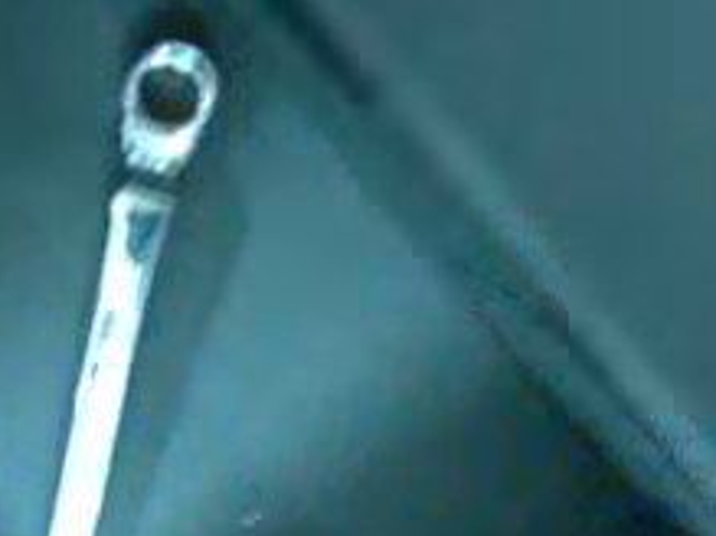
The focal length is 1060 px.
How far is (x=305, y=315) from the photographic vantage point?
0.232 m

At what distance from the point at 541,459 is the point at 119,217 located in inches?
4.22

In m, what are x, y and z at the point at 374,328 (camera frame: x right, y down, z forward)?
(0.003, 0.013, 0.234)

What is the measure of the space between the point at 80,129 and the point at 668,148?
0.116 metres

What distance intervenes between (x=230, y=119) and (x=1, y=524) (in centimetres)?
10.5

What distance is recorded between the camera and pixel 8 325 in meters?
0.223

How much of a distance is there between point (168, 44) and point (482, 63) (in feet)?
0.270

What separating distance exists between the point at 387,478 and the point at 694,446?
9.3cm

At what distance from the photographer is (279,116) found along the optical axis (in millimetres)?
223

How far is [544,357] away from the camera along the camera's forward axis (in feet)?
0.684

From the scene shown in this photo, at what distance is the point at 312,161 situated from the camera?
22.6cm

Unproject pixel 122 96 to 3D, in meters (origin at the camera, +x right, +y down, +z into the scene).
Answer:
(-0.049, -0.035, 0.218)

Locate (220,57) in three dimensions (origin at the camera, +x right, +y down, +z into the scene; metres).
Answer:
(-0.029, -0.043, 0.220)

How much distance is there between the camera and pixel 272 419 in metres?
0.235

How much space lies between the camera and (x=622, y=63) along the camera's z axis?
6.35 inches

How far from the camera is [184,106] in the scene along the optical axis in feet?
0.716

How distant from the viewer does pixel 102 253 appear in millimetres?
223

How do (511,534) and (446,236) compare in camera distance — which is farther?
(511,534)
